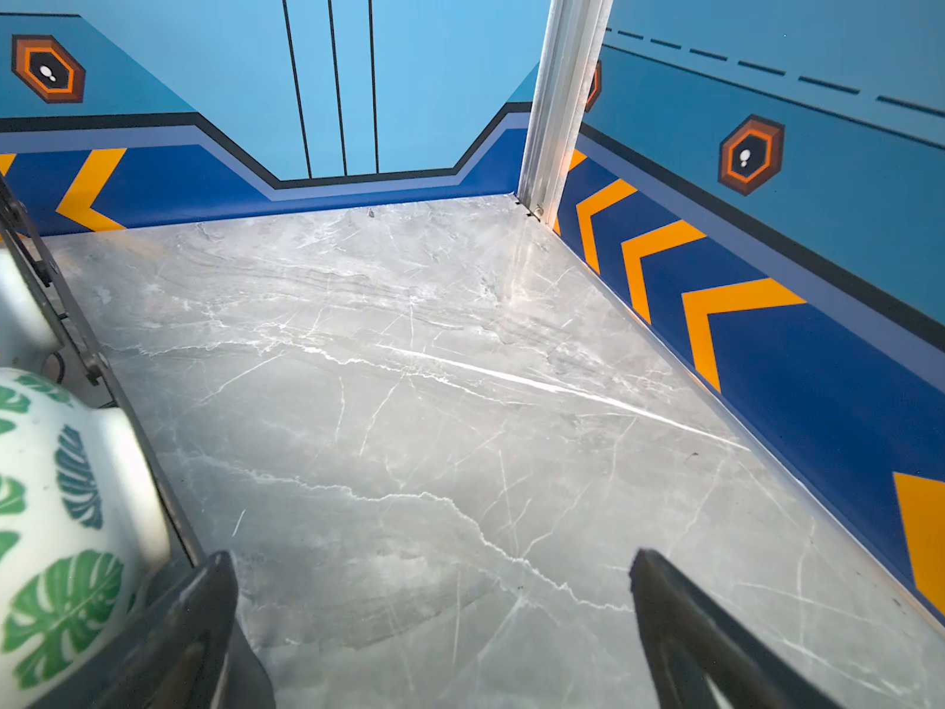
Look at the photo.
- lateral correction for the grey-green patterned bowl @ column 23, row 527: left
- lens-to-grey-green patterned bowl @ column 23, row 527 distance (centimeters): 9
